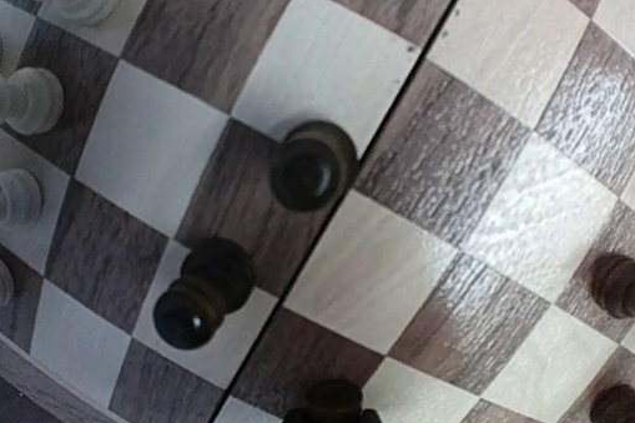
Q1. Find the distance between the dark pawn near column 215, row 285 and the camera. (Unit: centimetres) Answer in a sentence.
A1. The camera sees the dark pawn near column 215, row 285 at a depth of 7.5 centimetres.

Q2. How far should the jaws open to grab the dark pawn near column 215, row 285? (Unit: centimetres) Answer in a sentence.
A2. Edge to edge, the dark pawn near column 215, row 285 spans 1.1 centimetres.

